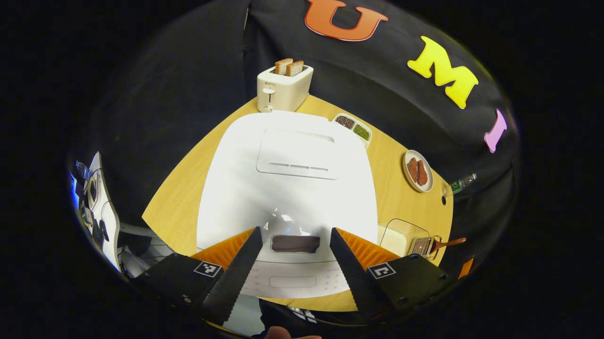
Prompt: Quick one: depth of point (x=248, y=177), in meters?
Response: 0.171

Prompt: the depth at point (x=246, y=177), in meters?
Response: 0.170

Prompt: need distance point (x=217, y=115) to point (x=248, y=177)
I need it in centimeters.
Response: 70.6

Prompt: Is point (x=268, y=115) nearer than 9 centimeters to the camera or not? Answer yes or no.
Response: no

